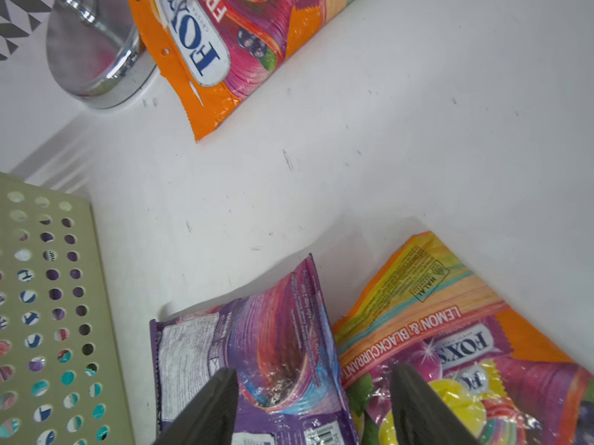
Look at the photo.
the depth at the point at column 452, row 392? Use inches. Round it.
I'd estimate 4 inches.

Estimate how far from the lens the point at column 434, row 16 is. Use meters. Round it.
I'd say 0.16 meters.

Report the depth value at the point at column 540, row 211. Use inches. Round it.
I'd say 5 inches.

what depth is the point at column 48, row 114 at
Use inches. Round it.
Depth: 11 inches.

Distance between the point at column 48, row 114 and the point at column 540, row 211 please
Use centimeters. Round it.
My estimate is 45 centimeters.

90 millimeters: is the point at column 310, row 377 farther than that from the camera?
yep

